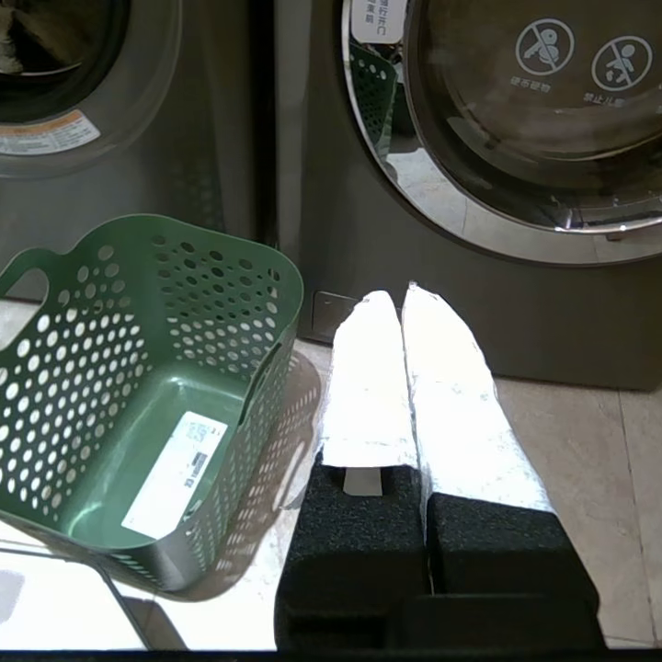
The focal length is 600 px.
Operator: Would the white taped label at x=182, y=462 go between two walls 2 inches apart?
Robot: no
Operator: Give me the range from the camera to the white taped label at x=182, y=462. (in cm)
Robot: roughly 88.9 centimeters
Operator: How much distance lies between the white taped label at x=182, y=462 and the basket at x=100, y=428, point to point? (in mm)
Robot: roughly 126 millimeters
